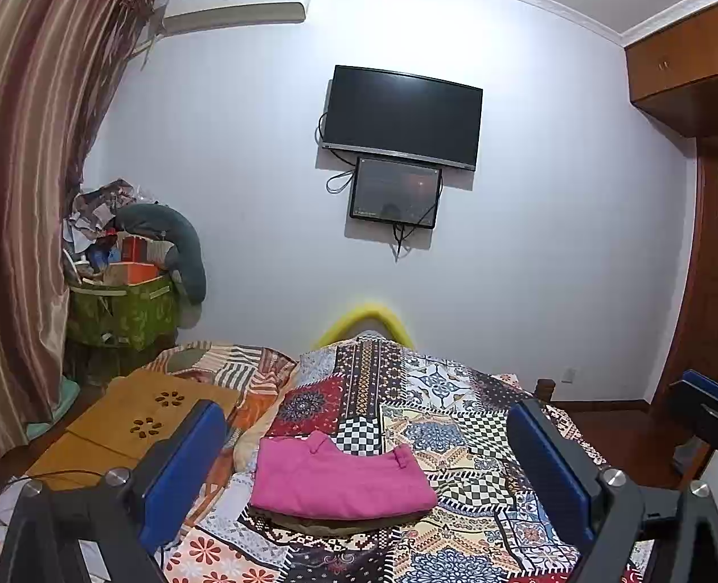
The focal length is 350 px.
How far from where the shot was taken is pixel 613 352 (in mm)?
1802

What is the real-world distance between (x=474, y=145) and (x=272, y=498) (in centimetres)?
161.8

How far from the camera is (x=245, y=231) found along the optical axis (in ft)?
5.428

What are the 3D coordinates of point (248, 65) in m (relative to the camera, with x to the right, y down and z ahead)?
(-0.580, -1.188, 1.488)

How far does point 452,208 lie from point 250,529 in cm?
157.3

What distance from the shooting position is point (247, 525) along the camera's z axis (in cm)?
38.0

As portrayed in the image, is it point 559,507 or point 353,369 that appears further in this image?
point 353,369

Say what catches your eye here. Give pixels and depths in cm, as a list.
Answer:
- wooden lap desk (136, 427): 60.9 cm
- patchwork bedspread (450, 580): 28.9 cm
- television (403, 115): 147.4 cm

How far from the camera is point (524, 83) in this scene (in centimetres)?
148.4

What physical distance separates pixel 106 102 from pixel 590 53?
287.5 centimetres

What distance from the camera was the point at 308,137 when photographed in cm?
157.1

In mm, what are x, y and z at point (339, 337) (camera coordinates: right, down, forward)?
(-100, 232, 1749)

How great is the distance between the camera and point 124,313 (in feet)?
4.128

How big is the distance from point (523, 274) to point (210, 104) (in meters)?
1.873

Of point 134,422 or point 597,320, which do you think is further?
point 597,320

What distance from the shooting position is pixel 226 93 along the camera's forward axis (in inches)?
59.75

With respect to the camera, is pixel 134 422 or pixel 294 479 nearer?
pixel 294 479

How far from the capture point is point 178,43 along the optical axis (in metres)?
1.444
